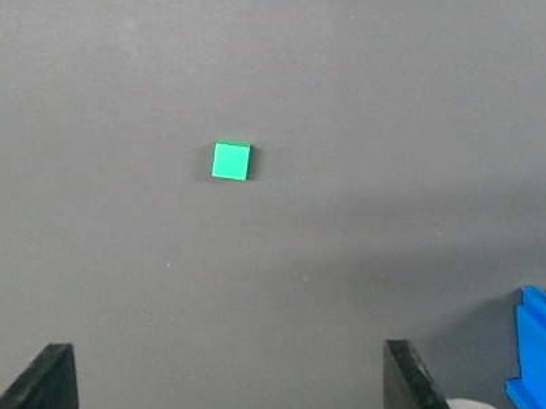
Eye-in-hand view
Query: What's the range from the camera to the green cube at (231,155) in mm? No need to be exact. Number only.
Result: 548
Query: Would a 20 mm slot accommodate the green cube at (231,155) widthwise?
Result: no
